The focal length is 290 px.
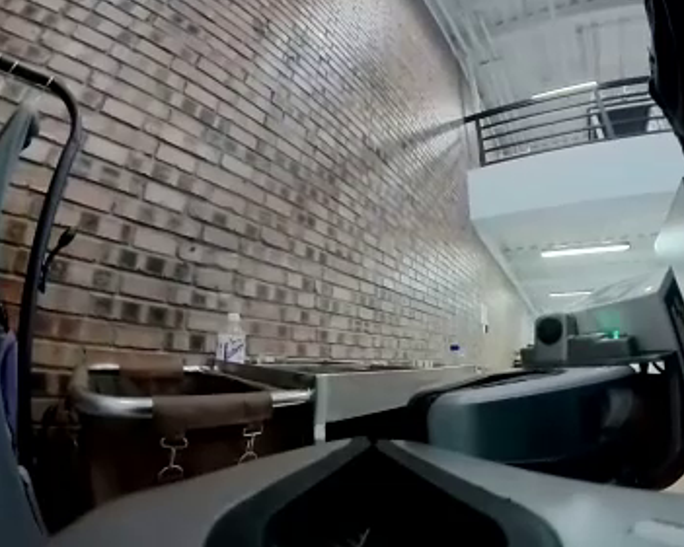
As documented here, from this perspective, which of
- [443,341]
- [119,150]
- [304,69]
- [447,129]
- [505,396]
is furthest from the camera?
[447,129]

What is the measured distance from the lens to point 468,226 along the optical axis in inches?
109.96

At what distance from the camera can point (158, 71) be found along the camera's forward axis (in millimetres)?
714

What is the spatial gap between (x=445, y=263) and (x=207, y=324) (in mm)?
1860

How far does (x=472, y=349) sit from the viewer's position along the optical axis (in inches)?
102.31

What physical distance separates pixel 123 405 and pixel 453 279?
2344mm

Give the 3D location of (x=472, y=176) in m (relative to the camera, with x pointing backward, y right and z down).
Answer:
(-2.931, 1.382, -1.074)

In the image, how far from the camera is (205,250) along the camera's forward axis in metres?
0.803

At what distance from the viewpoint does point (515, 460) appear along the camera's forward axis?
0.094 meters

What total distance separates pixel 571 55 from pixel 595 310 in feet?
17.503

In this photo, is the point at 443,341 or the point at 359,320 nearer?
the point at 359,320

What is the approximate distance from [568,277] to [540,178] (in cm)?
248.6

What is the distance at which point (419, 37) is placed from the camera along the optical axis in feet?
8.218

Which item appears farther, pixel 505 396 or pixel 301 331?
pixel 301 331

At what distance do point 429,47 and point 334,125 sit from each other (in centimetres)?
240.8

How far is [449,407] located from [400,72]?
2.500 meters

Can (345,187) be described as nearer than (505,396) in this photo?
No

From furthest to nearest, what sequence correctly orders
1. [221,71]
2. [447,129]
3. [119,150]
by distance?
[447,129]
[221,71]
[119,150]

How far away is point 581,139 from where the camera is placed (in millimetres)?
2468

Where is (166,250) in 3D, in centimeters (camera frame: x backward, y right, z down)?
(-71.9, -45.6, -6.6)

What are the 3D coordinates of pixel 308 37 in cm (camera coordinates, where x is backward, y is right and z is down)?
(-123.2, -17.7, -113.4)

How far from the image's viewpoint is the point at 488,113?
3057 mm

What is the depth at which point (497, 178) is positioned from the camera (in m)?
2.749
